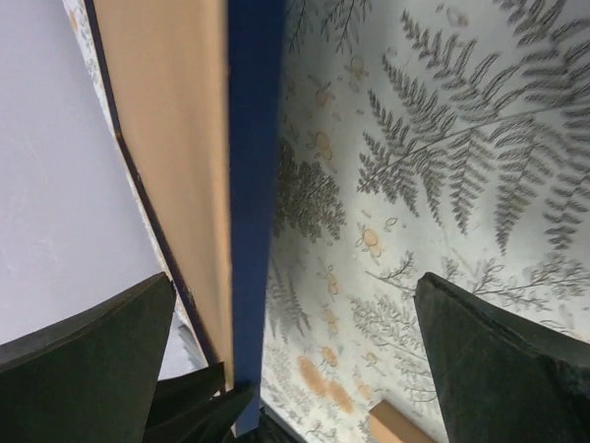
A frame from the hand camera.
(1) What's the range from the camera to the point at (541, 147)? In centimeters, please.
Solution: 14.1 centimetres
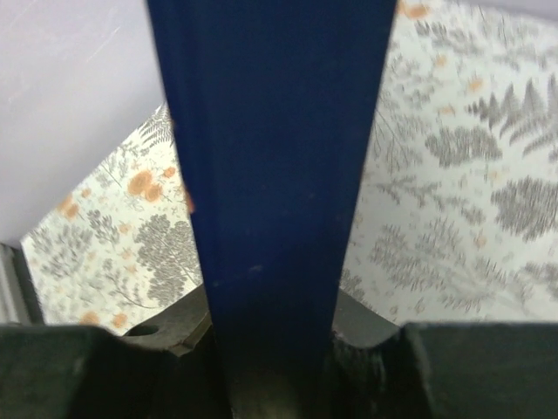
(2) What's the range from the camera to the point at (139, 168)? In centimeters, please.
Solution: 59.9 centimetres
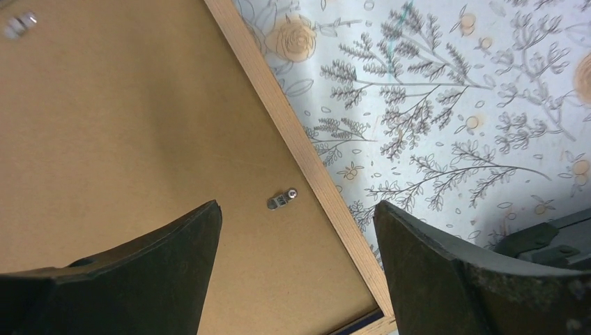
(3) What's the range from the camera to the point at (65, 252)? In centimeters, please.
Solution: 22.2 centimetres
